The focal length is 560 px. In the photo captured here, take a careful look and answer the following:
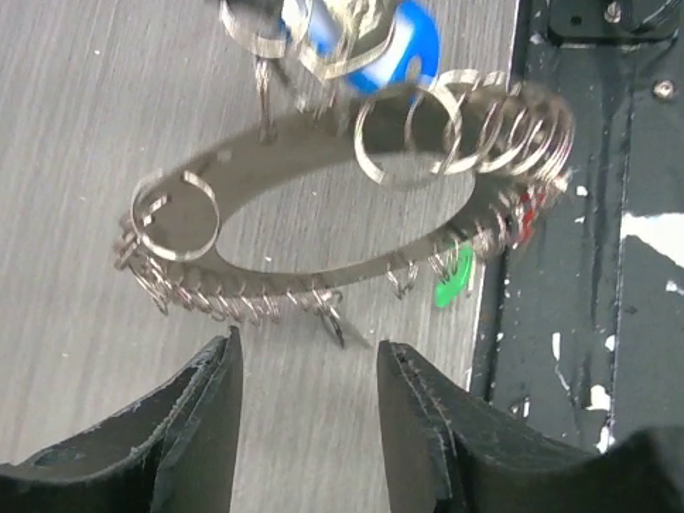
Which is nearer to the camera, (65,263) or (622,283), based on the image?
(622,283)

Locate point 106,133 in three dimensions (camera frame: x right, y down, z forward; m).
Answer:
(-0.164, -0.085, 0.385)

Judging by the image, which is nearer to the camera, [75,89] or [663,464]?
[663,464]

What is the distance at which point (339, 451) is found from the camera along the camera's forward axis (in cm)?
30.2

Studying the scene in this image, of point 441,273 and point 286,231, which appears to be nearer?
point 441,273

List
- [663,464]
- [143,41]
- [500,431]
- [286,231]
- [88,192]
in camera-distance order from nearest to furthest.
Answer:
[663,464] < [500,431] < [286,231] < [88,192] < [143,41]

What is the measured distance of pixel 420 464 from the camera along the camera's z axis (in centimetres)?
9.5

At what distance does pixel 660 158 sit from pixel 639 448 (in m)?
0.32

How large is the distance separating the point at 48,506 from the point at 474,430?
0.06 metres

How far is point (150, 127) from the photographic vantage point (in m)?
0.38

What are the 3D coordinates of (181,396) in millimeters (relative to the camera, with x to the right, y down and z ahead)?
(-29, 25, 99)

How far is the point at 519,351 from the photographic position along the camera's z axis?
0.30 meters

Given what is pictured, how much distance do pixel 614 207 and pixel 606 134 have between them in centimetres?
4.3

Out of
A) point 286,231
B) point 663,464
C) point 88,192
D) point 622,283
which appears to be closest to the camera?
point 663,464

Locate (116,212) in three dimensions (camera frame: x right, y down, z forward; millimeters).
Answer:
(-150, -29, 367)

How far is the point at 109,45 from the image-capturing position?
405 millimetres

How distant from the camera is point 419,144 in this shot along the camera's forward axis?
0.416ft

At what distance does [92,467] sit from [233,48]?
1.191 ft

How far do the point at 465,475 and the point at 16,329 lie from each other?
0.37 m

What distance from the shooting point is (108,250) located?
36.1cm

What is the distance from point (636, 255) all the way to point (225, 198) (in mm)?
245

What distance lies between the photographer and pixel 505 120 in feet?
0.40

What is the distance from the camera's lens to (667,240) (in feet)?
0.98
